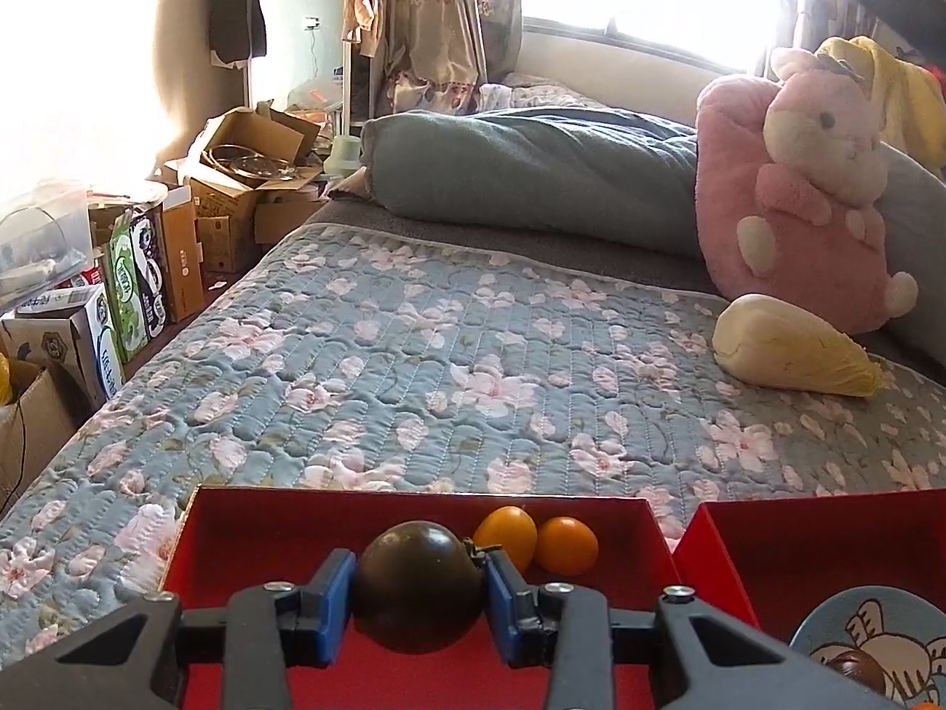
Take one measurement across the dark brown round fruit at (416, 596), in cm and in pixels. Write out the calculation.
Physical size ≈ 3.4 cm
Endpoints: (416, 521), (416, 653)
Apparent size = 653 − 521 = 132 px
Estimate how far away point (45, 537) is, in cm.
26.1
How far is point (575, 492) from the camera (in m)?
0.326
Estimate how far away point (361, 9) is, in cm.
144.8
